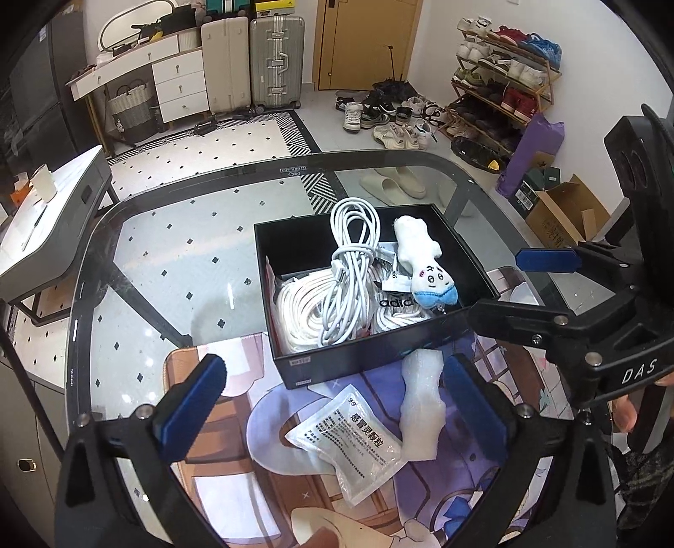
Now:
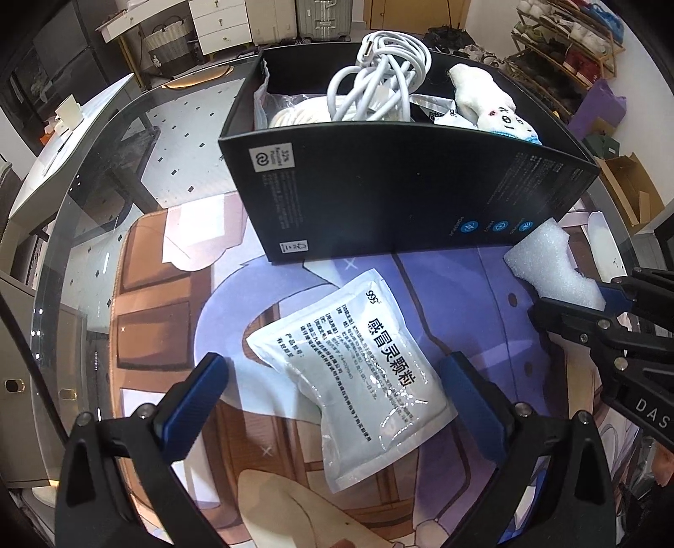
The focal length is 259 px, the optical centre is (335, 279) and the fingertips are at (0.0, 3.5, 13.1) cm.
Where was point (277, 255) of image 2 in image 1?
[293, 386]
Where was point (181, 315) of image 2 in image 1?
[232, 426]
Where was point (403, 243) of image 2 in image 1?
[366, 366]
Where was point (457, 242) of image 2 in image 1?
[400, 357]
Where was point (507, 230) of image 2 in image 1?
[433, 344]
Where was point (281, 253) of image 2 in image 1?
[295, 385]
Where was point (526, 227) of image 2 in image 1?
[446, 339]
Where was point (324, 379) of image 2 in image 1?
[334, 451]
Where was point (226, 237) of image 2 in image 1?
[252, 372]
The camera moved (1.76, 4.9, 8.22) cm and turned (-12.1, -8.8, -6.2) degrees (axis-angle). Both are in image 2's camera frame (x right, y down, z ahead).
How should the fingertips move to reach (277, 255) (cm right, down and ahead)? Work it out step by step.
In image 1: (293, 386)
Lens distortion: too large to triangulate
Depth ≈ 11.7 cm
Right of the camera = (x − centre x) × depth / focal length = (277 − 335) × 11.7 / 259 = -2.6 cm
Down from the camera = (y − centre y) × depth / focal length = (255 − 279) × 11.7 / 259 = -1.1 cm
Offset = (right, down, depth) − fingertips = (-2.6, -1.1, 11.7) − (0.0, 3.5, 13.1) = (-2.6, -4.6, -1.4) cm
Between the fingers? no
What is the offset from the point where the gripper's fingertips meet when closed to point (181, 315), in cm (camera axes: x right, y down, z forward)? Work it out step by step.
In image 1: (232, 426)
Lens distortion: too large to triangulate
Depth ≈ 11.5 cm
Right of the camera ≈ -7.9 cm
Down from the camera ≈ 1.9 cm
Offset = (right, down, depth) − fingertips = (-7.9, 1.9, 11.5) − (0.0, 3.5, 13.1) = (-7.9, -1.6, -1.6) cm
Between the fingers? no
